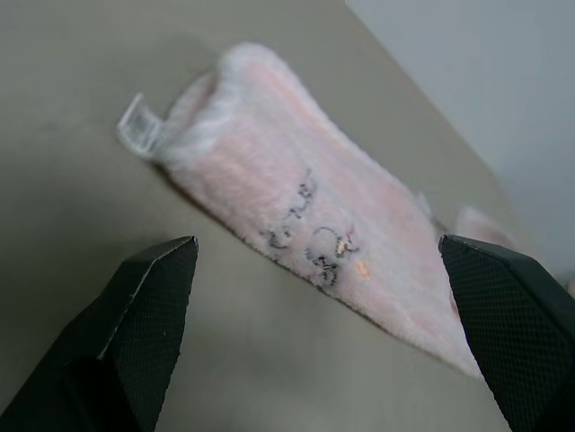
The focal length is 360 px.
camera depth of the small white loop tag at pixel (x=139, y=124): 11.9 cm
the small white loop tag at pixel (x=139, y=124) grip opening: 1.3 cm
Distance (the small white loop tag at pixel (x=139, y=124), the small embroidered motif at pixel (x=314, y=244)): 7.9 cm
